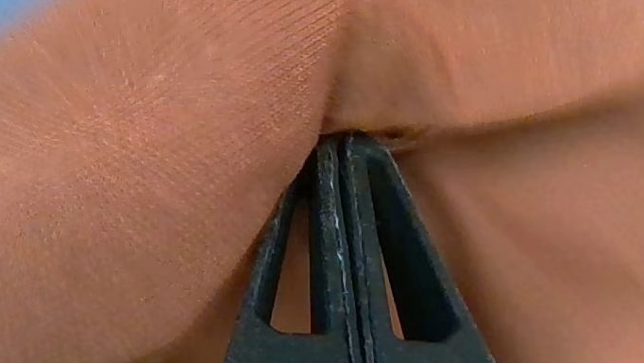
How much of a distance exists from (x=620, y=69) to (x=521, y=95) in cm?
2.4

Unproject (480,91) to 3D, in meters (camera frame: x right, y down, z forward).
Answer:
(0.034, -0.019, 0.134)

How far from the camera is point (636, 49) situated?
5.51 inches

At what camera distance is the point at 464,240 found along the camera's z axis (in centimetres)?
14.5

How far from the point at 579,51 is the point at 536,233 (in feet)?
0.141

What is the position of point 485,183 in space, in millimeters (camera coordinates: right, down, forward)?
(38, 0, 147)

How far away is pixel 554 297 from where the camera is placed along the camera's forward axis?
0.150 m

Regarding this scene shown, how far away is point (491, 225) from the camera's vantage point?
147 mm

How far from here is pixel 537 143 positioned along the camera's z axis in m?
0.151

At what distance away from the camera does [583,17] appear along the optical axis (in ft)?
0.452

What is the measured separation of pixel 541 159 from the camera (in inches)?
5.95

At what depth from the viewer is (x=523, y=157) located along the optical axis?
0.492 ft

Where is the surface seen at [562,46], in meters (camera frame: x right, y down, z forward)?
(0.053, -0.030, 0.138)

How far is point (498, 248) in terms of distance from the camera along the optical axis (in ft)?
0.483
